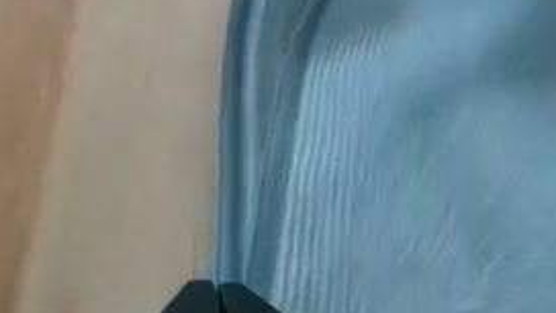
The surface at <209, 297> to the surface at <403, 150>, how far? roughly 0.086 metres
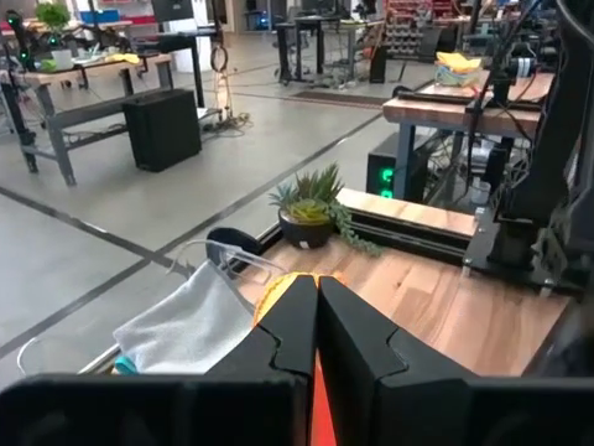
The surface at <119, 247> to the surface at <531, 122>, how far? roughly 2.137 metres
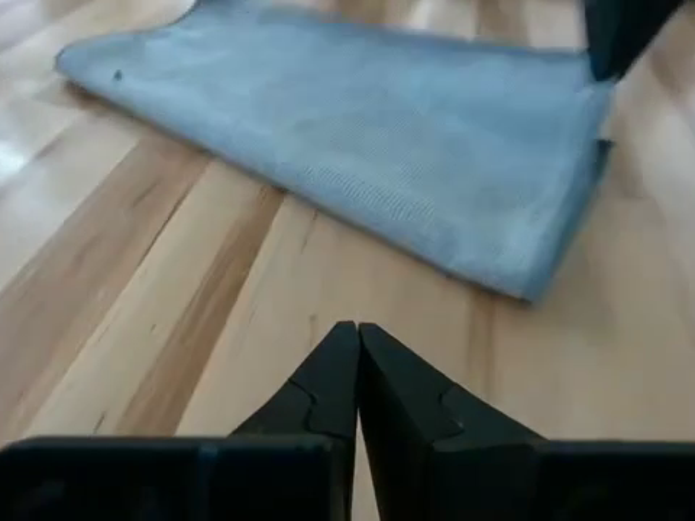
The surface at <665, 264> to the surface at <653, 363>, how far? roughly 0.062 metres
